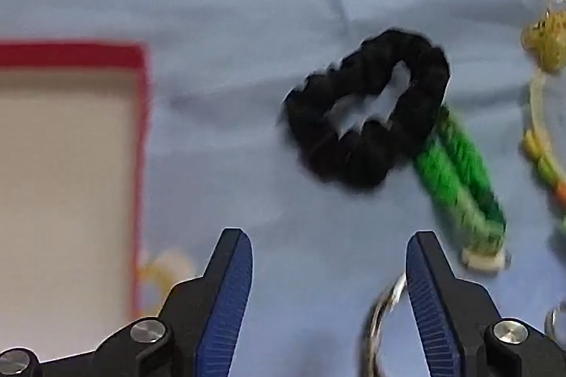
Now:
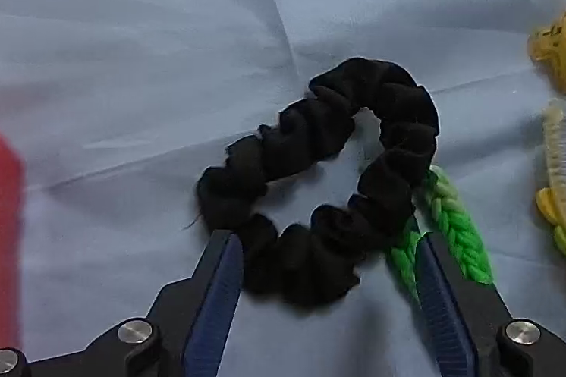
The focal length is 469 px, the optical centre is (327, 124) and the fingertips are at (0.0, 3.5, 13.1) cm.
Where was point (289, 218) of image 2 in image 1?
[347, 126]
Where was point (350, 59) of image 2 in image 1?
[389, 30]
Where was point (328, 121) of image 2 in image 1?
[376, 67]
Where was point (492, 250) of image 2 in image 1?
[489, 169]
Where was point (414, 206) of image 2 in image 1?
[433, 130]
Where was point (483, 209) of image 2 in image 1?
[483, 142]
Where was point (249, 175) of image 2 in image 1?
[322, 92]
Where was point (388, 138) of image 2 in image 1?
[415, 78]
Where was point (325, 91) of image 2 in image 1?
[373, 48]
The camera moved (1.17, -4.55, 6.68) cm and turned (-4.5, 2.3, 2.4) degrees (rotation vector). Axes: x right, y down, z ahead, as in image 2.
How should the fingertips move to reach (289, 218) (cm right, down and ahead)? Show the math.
Match in image 1: (347, 126)
Lens distortion: small
Without the rotation = (347, 126) rotated by (4.5, -2.3, -2.4) degrees = (327, 89)
Parallax in y = 89 - 218 = -129 px
Pixels from centre = 89 - 124 = -35 px
Depth = (focal length * move down - pixels from centre * move ahead) / parallax = (469 * (-4.55) - (-35) * 6.68) / (-129) = (-2133.95 - (-233.8)) / (-129) = -1900.15 / (-129) = 14.7 cm
Right of the camera = (x - centre x) * depth / focal length = (289 - 327) * 14.7 / 469 = -1.2 cm
Down from the camera = (y - centre y) * depth / focal length = (218 - 124) * 14.7 / 469 = 2.9 cm
From the fingertips = (right, down, depth) - fingertips = (-1.2, 2.9, 14.7) - (0.0, 3.5, 13.1) = (-1.2, -0.6, 1.6) cm
Would the fingertips close on that exact spot? no
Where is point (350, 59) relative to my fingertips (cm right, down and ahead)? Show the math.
Match in image 1: (389, 30)
Lens distortion: small
Without the rotation = (389, 30) rotated by (4.5, -2.3, -2.4) degrees = (366, -11)
Parallax in y = -11 - 59 = -70 px
Pixels from centre = -11 - 124 = -135 px
Depth = (focal length * move down - pixels from centre * move ahead) / parallax = (469 * (-4.55) - (-135) * 6.68) / (-70) = (-2133.95 - (-901.8)) / (-70) = -1232.15 / (-70) = 17.6 cm
Right of the camera = (x - centre x) * depth / focal length = (350 - 327) * 17.6 / 469 = 0.9 cm
Down from the camera = (y - centre y) * depth / focal length = (59 - 124) * 17.6 / 469 = -2.4 cm
From the fingertips = (right, down, depth) - fingertips = (0.9, -2.4, 17.6) - (0.0, 3.5, 13.1) = (0.9, -5.9, 4.5) cm
Would the fingertips close on that exact spot? no
